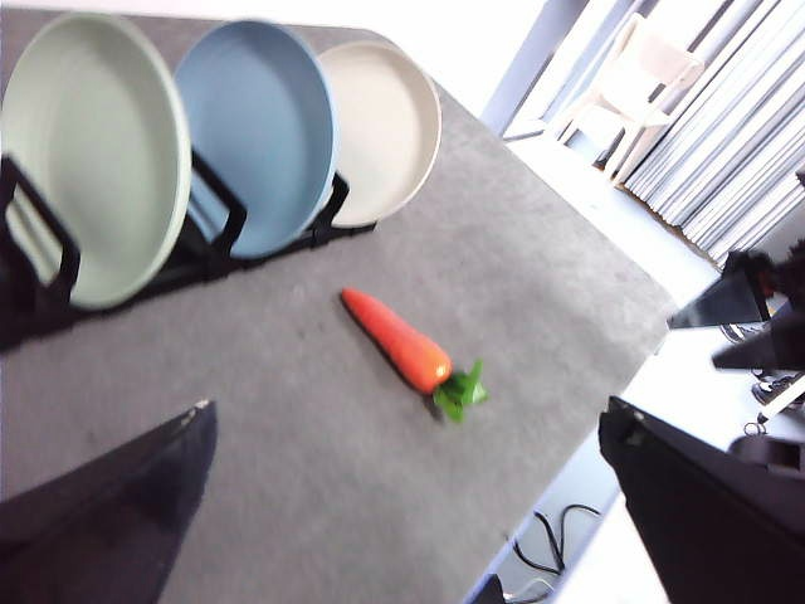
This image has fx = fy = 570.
From the fingertips, the distance to the black plate rack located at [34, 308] comes to 15 inches.
Measured at the fingertips, my distance to the carrot is 16 inches.
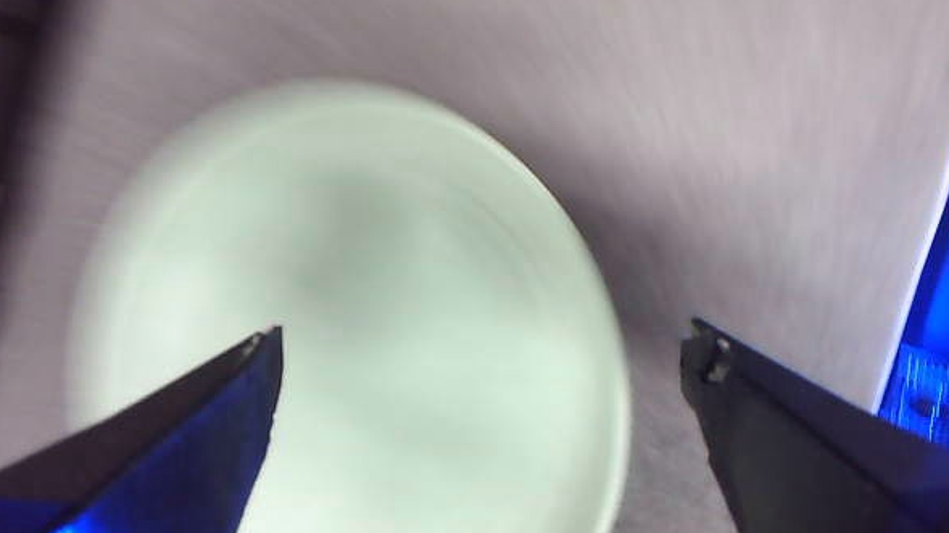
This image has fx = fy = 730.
From the fingertips, the distance to the green plate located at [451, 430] comes to 6 inches.
